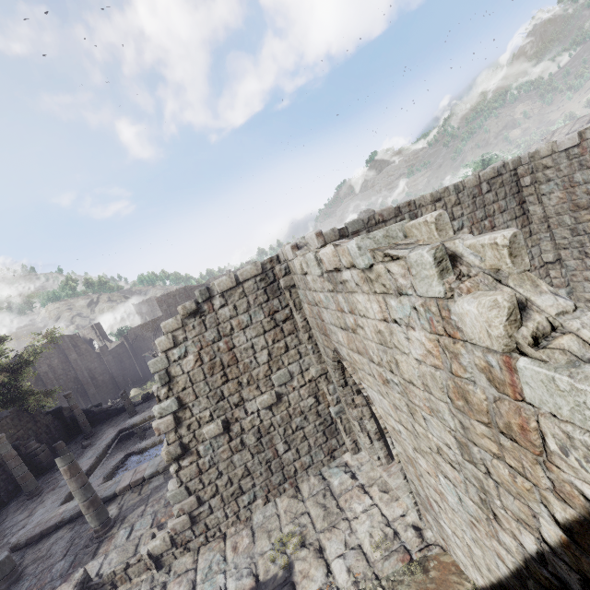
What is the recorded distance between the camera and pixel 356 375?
6.48 metres

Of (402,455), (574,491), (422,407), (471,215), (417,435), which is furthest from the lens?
(471,215)

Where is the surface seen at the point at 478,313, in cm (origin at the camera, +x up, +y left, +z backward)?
(-14, -137, -220)

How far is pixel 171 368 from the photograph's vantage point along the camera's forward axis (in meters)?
8.44

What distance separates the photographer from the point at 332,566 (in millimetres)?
6645

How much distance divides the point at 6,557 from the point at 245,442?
10313 millimetres

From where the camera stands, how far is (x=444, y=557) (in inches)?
231

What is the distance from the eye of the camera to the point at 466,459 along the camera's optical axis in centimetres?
346

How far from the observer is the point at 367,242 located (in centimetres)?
363

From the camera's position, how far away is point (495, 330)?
2.11m

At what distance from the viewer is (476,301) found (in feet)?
7.32

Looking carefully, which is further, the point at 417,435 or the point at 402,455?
the point at 402,455

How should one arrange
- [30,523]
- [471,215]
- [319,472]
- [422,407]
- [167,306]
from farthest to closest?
[167,306], [30,523], [471,215], [319,472], [422,407]

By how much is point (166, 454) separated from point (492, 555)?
7.78m

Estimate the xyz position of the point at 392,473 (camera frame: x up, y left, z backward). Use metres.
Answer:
(-4.89, -2.67, -8.09)

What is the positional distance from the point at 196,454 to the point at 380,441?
5325 millimetres

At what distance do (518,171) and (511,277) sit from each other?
11294 mm

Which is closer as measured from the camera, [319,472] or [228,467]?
[228,467]

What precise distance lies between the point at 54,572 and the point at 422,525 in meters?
12.4

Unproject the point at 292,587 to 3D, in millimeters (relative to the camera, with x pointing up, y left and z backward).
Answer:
(-6531, 51, -6582)

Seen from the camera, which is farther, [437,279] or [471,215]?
[471,215]

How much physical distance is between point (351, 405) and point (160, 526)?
8.21 m

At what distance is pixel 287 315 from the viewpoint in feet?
29.5
